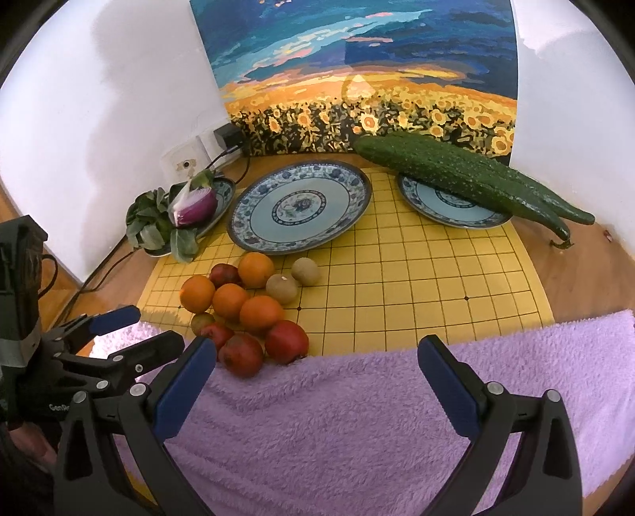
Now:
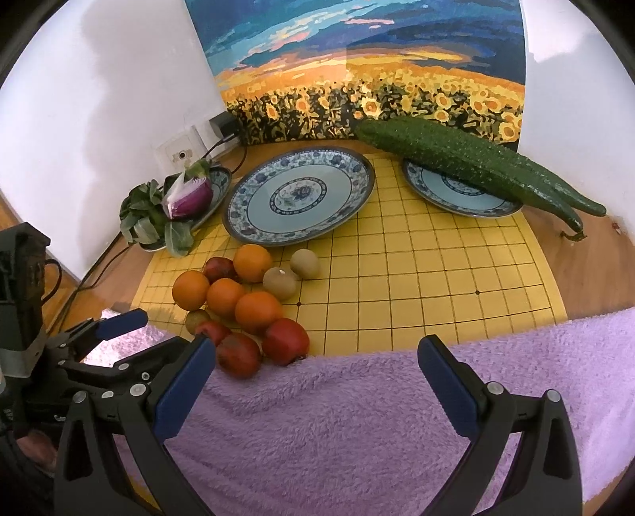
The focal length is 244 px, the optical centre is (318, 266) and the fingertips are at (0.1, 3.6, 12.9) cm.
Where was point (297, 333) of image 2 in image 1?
[298, 334]
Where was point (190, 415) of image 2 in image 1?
[193, 412]
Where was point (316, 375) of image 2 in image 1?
[315, 373]
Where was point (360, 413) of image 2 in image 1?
[357, 408]
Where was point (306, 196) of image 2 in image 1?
[306, 208]
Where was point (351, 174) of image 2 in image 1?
[349, 188]
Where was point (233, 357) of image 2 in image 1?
[237, 356]
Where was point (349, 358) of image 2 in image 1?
[346, 357]
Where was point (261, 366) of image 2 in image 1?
[263, 365]
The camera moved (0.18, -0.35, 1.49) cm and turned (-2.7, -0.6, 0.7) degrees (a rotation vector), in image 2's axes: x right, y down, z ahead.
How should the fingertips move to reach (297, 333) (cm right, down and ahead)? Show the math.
Same point in image 1: (298, 334)
Lens distortion: small
Without the rotation = (298, 334) rotated by (2.7, 0.6, -0.7) degrees = (302, 322)
Shift in y = 322 - 333 = -11 px
Pixels from centre = 322 - 266 = 56 px
Depth = (focal length * move down - pixels from centre * move ahead) / shift = (244 * (-0.35) - 56 * 1.49) / (-11) = (-85.4 - 83.44) / (-11) = -168.84 / (-11) = 15.3 cm
Right of the camera ≈ -1.3 cm
Down from the camera ≈ 4.4 cm
From the fingertips = (right, down, depth) - fingertips = (-1.3, 4.4, 15.3) - (0.1, 3.6, 12.9) = (-1.4, 0.8, 2.4) cm
Between the fingers? no
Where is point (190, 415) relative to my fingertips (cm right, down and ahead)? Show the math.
Same point in image 1: (193, 412)
Lens distortion: too large to triangulate
Depth ≈ 14.5 cm
Right of the camera ≈ -10.0 cm
Down from the camera ≈ 11.7 cm
From the fingertips = (right, down, depth) - fingertips = (-10.0, 11.7, 14.5) - (0.1, 3.6, 12.9) = (-10.1, 8.1, 1.6) cm
Between the fingers? no
